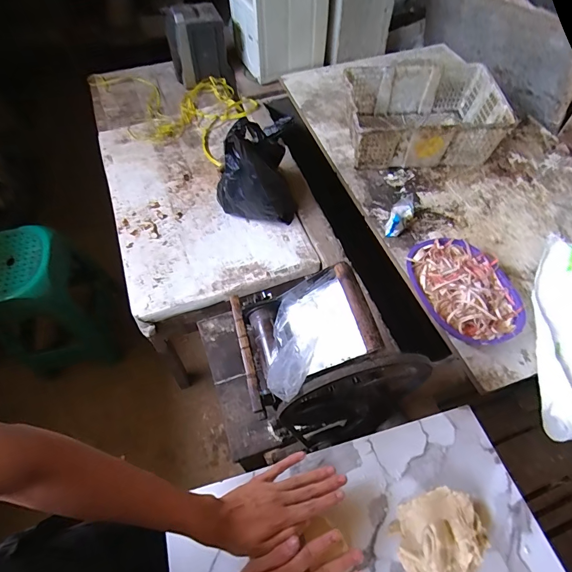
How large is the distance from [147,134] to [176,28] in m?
0.460

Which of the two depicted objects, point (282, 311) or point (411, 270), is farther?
point (411, 270)

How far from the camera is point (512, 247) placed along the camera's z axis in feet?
3.493

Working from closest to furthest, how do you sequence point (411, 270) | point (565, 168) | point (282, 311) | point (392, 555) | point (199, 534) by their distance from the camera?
point (199, 534), point (392, 555), point (282, 311), point (411, 270), point (565, 168)

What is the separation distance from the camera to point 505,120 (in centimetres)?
115.2

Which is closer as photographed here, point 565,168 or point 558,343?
point 558,343

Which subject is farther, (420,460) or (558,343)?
(558,343)

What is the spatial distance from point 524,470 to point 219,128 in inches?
57.71

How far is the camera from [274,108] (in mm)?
1598

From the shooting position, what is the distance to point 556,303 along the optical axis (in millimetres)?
848

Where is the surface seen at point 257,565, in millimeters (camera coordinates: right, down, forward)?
(-34, 333, 432)

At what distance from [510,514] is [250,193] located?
2.926 feet

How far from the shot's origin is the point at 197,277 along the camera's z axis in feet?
3.463

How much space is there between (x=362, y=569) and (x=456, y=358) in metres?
0.559

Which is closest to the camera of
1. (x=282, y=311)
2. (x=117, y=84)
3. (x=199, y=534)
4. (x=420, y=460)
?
(x=199, y=534)

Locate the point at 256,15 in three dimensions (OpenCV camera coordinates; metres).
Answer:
(-0.112, -1.006, 1.398)

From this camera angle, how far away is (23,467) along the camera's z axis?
1.089 feet

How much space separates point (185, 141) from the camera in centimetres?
143.7

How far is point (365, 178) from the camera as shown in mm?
1250

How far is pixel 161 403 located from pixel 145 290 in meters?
0.645

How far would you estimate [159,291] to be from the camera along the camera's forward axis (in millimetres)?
1018

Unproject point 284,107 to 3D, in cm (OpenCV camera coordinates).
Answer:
(-1.0, -76.2, 160.2)

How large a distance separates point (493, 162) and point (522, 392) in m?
0.763
